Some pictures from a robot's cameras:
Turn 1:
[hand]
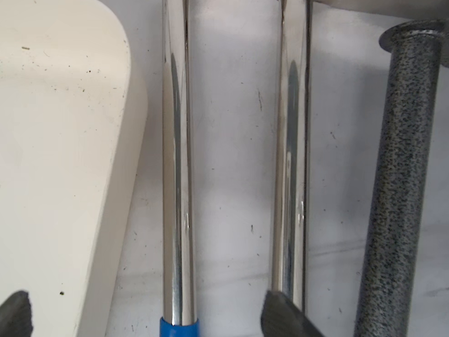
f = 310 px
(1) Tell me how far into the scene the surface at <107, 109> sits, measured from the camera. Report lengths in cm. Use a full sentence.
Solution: The z-distance from the camera to the surface at <107, 109> is 23.6 cm.
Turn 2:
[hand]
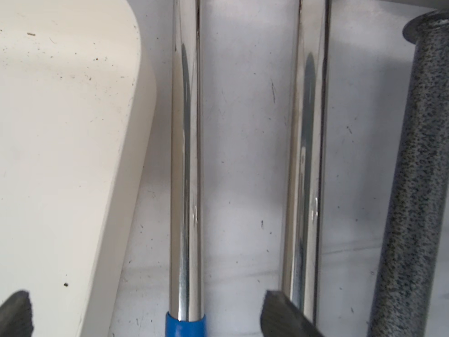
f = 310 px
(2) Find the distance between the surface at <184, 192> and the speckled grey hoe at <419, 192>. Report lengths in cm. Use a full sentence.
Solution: The vector from the surface at <184, 192> to the speckled grey hoe at <419, 192> has a length of 12.6 cm.
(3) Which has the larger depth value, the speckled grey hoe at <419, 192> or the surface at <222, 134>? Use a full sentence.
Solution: Of the speckled grey hoe at <419, 192> and the surface at <222, 134>, the more distant from the viewpoint is the surface at <222, 134>.
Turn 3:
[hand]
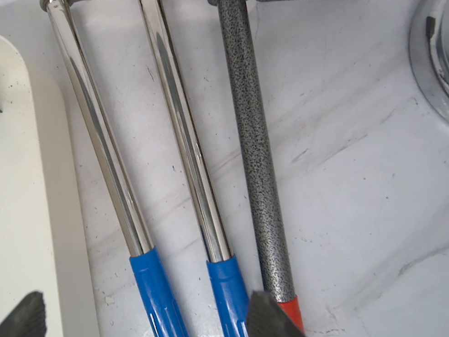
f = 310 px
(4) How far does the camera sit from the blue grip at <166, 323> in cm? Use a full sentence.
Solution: Relative to the camera, the blue grip at <166, 323> sits at a depth of 26.1 cm.
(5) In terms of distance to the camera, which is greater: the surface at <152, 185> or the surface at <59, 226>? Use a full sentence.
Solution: Between the surface at <152, 185> and the surface at <59, 226>, the greater distance from the camera belongs to the surface at <152, 185>.
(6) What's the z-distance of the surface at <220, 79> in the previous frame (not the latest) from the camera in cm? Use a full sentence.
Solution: In camera coordinates, the surface at <220, 79> in the previous frame (not the latest) has a depth of 23.4 cm.
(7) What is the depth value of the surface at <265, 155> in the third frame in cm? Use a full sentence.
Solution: The camera sees the surface at <265, 155> in the third frame at a depth of 25.0 cm.
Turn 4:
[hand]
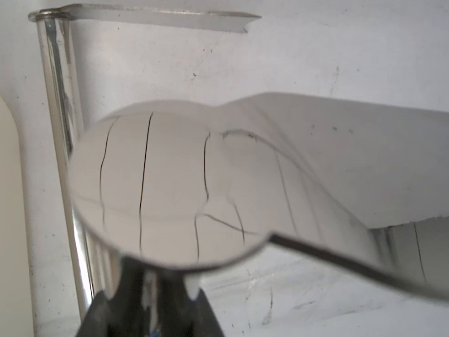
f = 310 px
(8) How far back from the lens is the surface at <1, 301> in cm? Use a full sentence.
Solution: From the lens, the surface at <1, 301> is about 17.6 cm away.
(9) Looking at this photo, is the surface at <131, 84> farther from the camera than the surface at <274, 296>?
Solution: No.
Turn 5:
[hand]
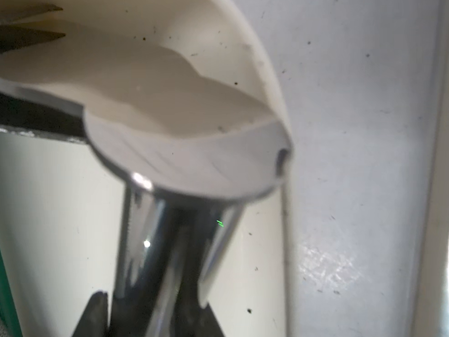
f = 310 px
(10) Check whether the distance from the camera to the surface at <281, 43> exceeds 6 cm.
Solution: Yes.
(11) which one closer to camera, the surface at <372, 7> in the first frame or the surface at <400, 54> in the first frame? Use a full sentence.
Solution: Comparing how far the surface at <372, 7> in the first frame and the surface at <400, 54> in the first frame are from the camera, the nearer is the surface at <400, 54> in the first frame.
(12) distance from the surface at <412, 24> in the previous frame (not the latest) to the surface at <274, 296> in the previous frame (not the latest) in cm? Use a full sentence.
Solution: The surface at <412, 24> in the previous frame (not the latest) and the surface at <274, 296> in the previous frame (not the latest) are 19.7 cm apart.
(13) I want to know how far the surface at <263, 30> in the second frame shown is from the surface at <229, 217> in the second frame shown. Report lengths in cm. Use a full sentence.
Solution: distance from the surface at <263, 30> in the second frame shown to the surface at <229, 217> in the second frame shown is roughly 13.1 cm
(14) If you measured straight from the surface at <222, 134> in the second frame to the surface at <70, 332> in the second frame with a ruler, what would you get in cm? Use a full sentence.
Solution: The surface at <70, 332> in the second frame lies at a distance from the surface at <222, 134> in the second frame of about 17.4 cm.
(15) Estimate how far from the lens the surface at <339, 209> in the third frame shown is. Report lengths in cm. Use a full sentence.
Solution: From where the picture was taken, the surface at <339, 209> in the third frame shown is about 28.4 cm away.
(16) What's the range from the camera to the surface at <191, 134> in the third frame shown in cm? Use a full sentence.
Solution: The surface at <191, 134> in the third frame shown sits 25.9 cm from the camera.
